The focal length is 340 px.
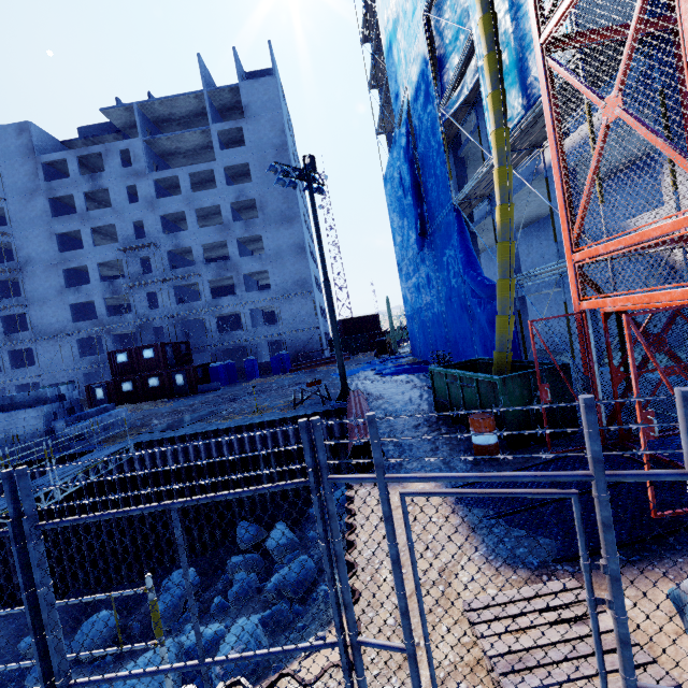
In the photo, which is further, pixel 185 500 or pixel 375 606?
pixel 375 606

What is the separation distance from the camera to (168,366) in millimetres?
31953

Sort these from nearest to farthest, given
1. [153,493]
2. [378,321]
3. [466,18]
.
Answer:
[466,18]
[153,493]
[378,321]

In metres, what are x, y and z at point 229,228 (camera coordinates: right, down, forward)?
(-12.83, -12.95, 38.56)

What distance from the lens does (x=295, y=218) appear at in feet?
126

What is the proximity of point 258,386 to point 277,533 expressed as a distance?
17.4 meters

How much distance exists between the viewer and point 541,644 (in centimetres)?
292

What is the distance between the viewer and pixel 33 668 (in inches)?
473

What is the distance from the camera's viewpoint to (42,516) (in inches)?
614

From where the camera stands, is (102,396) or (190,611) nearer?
(190,611)

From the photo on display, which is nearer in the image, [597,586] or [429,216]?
[597,586]

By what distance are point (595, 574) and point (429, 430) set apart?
607cm

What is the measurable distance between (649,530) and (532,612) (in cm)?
229

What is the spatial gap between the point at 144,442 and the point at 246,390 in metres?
13.0

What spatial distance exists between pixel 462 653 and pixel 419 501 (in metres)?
3.07

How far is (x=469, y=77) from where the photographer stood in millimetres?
12703

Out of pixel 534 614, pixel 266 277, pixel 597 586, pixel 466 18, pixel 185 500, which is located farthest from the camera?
pixel 266 277

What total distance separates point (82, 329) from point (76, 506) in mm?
30886

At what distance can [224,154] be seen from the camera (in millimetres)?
38312

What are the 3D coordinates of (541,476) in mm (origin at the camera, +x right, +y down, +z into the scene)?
(1046, 704, 1824)

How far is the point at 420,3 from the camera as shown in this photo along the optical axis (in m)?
14.6

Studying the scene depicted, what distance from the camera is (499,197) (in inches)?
368

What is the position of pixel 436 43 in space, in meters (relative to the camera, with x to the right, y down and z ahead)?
(3.96, -12.81, 14.66)
